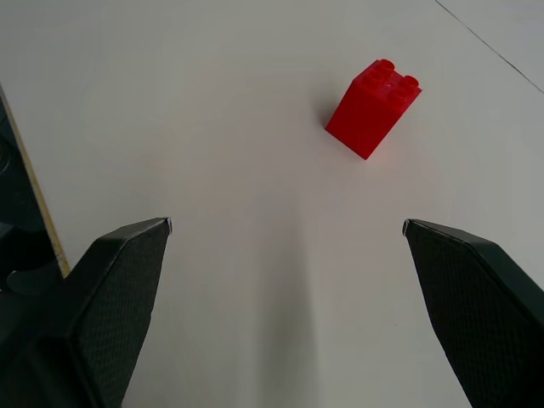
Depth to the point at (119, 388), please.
Roughly 2.6 inches
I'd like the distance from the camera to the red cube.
Roughly 7.1 inches
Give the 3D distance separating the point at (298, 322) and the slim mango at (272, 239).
No slim mango in this image
